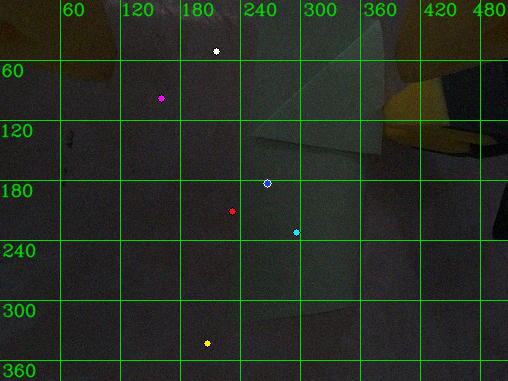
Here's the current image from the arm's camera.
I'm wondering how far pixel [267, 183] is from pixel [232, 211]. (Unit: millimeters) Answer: 26
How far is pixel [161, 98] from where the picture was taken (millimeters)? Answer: 139
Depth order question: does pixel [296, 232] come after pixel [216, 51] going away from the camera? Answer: Yes
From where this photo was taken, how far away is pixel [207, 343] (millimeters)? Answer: 155
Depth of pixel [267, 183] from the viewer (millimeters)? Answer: 174
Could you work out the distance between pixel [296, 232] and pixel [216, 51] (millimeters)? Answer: 106
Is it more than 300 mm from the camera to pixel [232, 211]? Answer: No
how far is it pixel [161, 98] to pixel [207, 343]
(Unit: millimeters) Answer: 115
